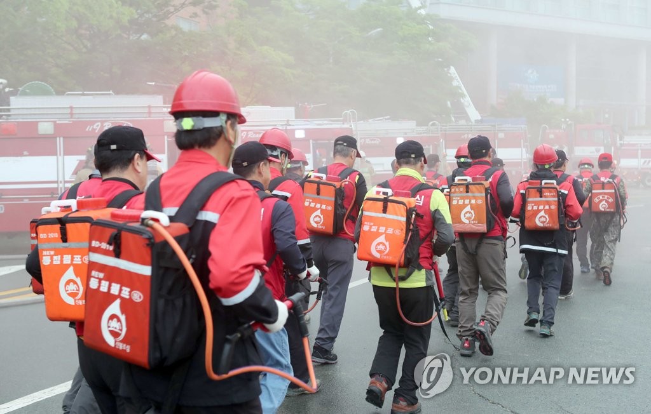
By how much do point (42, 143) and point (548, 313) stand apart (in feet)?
37.1

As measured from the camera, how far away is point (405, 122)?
2238 centimetres

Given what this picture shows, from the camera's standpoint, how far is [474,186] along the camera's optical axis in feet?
20.9

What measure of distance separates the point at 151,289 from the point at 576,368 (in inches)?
185

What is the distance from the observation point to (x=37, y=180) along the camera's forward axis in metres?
14.2

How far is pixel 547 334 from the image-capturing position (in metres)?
6.89

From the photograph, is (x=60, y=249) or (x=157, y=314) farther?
(x=60, y=249)

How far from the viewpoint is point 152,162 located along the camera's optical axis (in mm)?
13312

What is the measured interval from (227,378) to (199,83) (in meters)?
1.08

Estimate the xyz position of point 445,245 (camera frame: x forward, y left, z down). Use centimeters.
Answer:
(494, -87, 28)

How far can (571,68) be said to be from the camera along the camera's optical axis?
5906 centimetres

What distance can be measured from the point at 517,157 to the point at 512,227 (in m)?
6.87

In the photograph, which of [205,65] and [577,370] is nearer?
[577,370]

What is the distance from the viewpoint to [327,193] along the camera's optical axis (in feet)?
19.6

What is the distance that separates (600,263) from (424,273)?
633 cm

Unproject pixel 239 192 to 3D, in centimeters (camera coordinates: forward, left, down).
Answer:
(237, 30, -5)

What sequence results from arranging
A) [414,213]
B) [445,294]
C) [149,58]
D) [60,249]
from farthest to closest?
[149,58] > [445,294] > [414,213] > [60,249]

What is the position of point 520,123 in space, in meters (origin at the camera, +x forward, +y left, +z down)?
(30.53, -8.75, -3.76)

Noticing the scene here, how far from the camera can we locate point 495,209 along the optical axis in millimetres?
6477

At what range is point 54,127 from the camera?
14367 millimetres

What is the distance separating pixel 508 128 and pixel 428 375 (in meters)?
22.1

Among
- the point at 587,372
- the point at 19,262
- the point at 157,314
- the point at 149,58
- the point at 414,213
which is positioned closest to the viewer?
the point at 157,314

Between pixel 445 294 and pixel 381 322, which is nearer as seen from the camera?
pixel 381 322
